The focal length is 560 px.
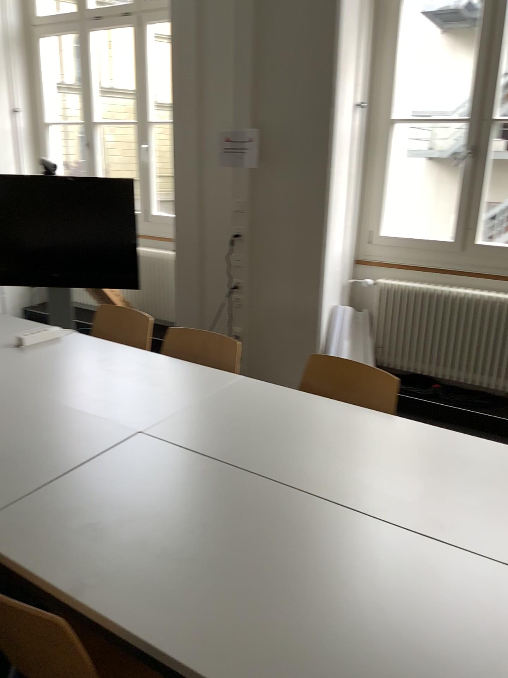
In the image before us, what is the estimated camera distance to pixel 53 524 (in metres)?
1.35

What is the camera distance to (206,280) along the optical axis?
402cm

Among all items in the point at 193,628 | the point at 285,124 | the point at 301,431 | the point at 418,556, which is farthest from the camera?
the point at 285,124

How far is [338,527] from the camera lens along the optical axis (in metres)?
1.37

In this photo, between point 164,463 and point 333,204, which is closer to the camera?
point 164,463

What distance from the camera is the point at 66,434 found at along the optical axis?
1.78 m

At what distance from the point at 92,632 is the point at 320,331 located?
9.20 feet

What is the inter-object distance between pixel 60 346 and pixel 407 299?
2229mm

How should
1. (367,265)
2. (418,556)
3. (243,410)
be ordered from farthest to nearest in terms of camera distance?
(367,265) > (243,410) > (418,556)

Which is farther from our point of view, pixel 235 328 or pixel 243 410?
pixel 235 328

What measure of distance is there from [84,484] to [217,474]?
14.1 inches

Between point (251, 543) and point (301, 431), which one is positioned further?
point (301, 431)

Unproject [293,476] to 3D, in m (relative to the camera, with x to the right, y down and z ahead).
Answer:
(0.11, 0.41, 1.59)

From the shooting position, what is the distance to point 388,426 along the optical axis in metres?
1.89

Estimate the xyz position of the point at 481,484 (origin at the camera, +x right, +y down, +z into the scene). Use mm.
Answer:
(629, 421, 1551)

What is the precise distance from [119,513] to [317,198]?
2518 millimetres

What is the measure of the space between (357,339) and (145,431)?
2.32 metres

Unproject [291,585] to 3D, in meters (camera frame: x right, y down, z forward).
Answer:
(0.08, 0.53, 1.18)

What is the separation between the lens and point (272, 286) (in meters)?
3.76

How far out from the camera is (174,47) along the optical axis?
3736mm

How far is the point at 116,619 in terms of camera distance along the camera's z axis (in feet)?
3.57

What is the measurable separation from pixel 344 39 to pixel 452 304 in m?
1.72

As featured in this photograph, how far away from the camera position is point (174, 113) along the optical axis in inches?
151
